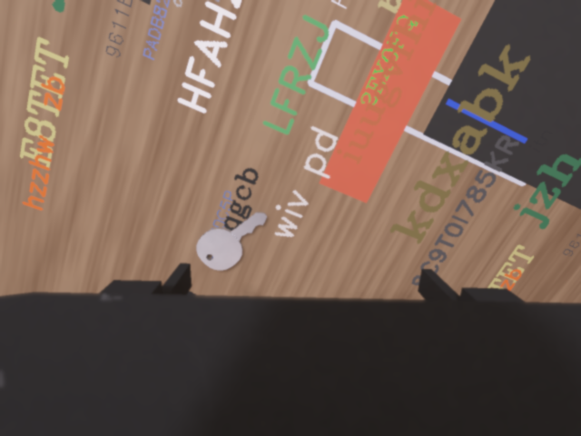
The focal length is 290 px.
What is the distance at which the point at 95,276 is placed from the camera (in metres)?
0.17

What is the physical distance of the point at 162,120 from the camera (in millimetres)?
148

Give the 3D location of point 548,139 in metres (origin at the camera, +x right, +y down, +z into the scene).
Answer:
(0.138, -0.042, 0.158)

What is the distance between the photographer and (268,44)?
139mm

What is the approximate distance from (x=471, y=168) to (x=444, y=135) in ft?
0.08

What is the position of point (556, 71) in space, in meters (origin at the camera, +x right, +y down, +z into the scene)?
(0.132, -0.073, 0.147)

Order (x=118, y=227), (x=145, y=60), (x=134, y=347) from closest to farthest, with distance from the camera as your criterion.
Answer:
(x=134, y=347) < (x=145, y=60) < (x=118, y=227)

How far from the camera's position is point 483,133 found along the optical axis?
155 mm

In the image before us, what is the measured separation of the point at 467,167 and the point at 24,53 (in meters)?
0.23

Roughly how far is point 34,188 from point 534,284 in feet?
0.97

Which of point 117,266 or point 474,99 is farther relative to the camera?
point 117,266

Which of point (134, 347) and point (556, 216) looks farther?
point (556, 216)

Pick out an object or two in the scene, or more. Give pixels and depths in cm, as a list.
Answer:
- key [226, 242]: 16.6 cm

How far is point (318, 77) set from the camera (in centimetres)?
14.4

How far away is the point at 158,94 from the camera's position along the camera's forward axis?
0.472 ft

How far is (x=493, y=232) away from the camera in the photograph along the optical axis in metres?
0.17

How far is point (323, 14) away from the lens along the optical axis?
136mm

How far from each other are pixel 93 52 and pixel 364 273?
18.1cm
